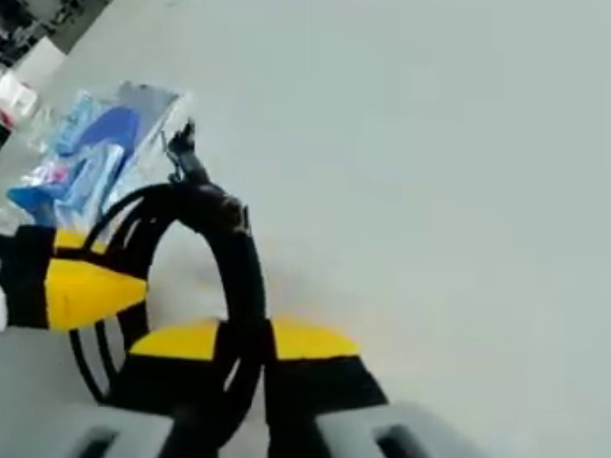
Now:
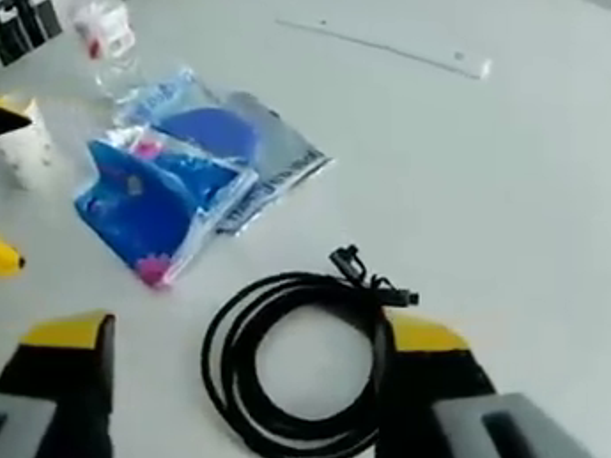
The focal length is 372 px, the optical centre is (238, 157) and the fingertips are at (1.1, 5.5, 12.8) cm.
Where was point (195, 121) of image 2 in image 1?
[94, 130]
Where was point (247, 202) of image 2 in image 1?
[118, 176]
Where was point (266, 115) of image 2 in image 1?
[139, 91]
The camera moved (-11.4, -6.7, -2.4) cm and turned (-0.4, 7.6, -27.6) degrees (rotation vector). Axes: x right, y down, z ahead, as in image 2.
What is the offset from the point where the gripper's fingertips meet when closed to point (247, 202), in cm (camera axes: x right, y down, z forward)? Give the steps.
Match in image 1: (118, 176)
Lens distortion: small
Without the rotation = (118, 176) rotated by (0.4, -7.6, 27.6) degrees = (68, 101)
Disparity in x = 68 − 247 = -179 px
Pixels from centre = 68 − 238 = -170 px
Depth = (focal length × move right − pixels from centre × move ahead) ÷ disparity = (372 × (-11.4) − (-170) × (-2.4)) ÷ (-179) = (-4240.8 − 408) ÷ (-179) = -4648.8 ÷ (-179) = 26.0 cm
Right of the camera = (x − centre x) × depth ÷ focal length = (247 − 238) × 26.0 ÷ 372 = 0.6 cm
Down from the camera = (y − centre y) × depth ÷ focal length = (202 − 157) × 26.0 ÷ 372 = 3.1 cm
From the fingertips = (right, down, depth) − fingertips = (0.6, 3.1, 26.0) − (1.1, 5.5, 12.8) = (-0.5, -2.4, 13.2) cm
Would the fingertips close on that exact spot? no
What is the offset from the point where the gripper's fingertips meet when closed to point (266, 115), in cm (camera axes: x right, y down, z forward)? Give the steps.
Match in image 1: (139, 91)
Lens distortion: small
Without the rotation = (139, 91) rotated by (0.4, -7.6, 27.6) degrees = (131, 34)
Disparity in x = 131 − 266 = -135 px
Pixels from centre = 131 − 238 = -107 px
Depth = (focal length × move right − pixels from centre × move ahead) ÷ disparity = (372 × (-11.4) − (-107) × (-2.4)) ÷ (-135) = (-4240.8 − 256.8) ÷ (-135) = -4497.6 ÷ (-135) = 33.3 cm
Right of the camera = (x − centre x) × depth ÷ focal length = (266 − 238) × 33.3 ÷ 372 = 2.5 cm
Down from the camera = (y − centre y) × depth ÷ focal length = (115 − 157) × 33.3 ÷ 372 = -3.8 cm
From the fingertips = (right, down, depth) − fingertips = (2.5, -3.8, 33.3) − (1.1, 5.5, 12.8) = (1.4, -9.3, 20.5) cm
Would the fingertips close on that exact spot? no
